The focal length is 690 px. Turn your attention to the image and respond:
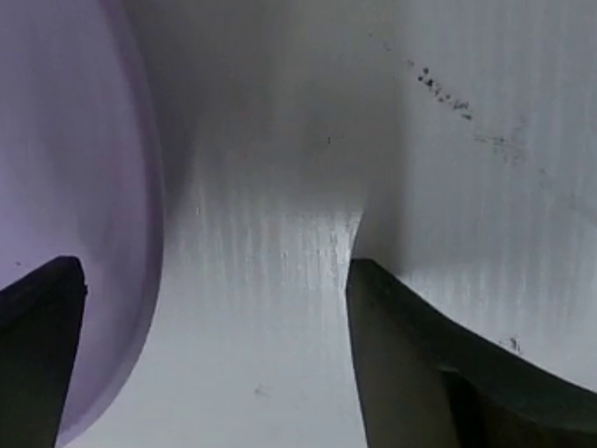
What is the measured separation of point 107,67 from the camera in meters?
0.136

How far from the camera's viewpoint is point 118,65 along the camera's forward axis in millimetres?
133

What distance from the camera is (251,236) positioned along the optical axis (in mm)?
151

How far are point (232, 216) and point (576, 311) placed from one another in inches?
2.92

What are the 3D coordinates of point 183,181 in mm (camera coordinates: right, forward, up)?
(-25, 147, 9)

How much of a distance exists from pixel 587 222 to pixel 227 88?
2.93 inches

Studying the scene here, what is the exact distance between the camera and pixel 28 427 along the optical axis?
0.114m

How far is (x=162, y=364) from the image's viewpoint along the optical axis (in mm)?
175

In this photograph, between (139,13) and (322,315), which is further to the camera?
(322,315)

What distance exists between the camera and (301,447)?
18.2cm

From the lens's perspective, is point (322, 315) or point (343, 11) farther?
point (322, 315)

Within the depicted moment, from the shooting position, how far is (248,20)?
127 millimetres

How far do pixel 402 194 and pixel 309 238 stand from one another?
0.022 metres

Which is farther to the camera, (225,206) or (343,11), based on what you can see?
(225,206)

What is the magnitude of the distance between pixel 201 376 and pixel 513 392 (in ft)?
0.353

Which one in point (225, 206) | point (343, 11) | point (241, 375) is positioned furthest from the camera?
point (241, 375)

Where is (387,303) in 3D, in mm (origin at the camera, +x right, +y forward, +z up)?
(15, 118, -13)

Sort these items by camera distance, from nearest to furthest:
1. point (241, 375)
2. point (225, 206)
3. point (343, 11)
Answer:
1. point (343, 11)
2. point (225, 206)
3. point (241, 375)

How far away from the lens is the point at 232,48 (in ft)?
0.429

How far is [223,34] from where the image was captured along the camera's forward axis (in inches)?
5.10

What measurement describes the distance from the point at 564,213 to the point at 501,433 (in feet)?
0.262

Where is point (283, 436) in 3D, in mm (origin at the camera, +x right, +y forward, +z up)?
(-4, 181, -55)
